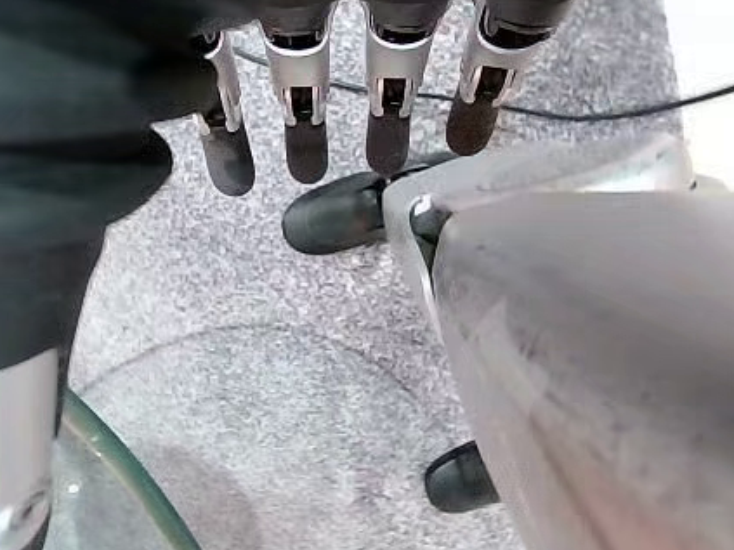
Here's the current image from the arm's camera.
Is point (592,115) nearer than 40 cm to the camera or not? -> no
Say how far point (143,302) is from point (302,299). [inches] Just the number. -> 6.8
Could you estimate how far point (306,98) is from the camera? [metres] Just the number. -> 0.143
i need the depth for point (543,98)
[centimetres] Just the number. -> 56.4
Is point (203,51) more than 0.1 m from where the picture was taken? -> no
